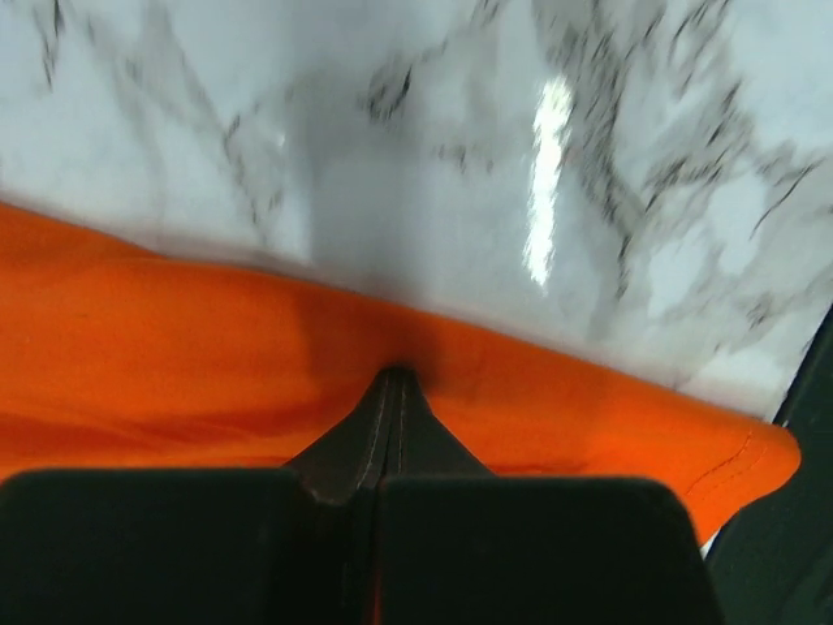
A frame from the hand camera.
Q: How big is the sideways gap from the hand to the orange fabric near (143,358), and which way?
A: left 0.07 metres
